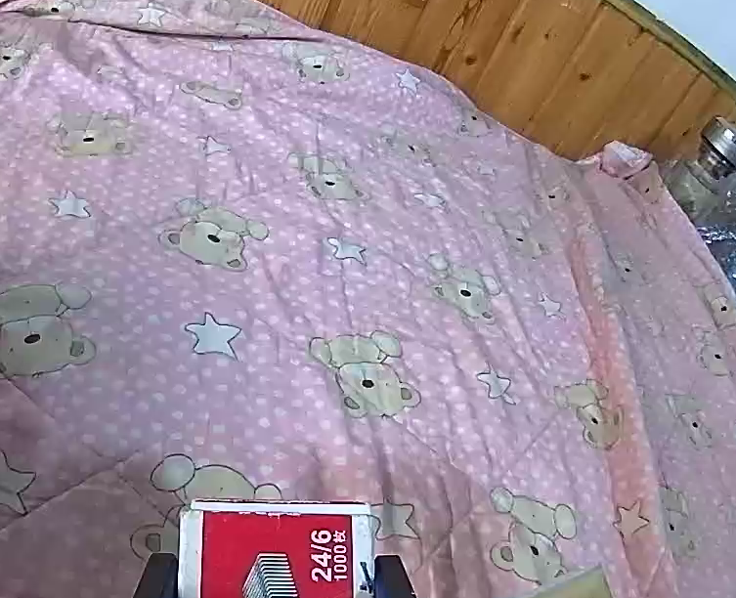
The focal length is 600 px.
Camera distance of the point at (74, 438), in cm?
That's 22.7 centimeters.
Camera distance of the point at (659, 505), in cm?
That's 31.9 centimeters.
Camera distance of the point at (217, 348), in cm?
That's 29.4 centimeters.
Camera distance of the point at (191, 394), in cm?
That's 26.8 centimeters.
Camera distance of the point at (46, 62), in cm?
That's 40.2 centimeters.
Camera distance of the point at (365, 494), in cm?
That's 26.8 centimeters.
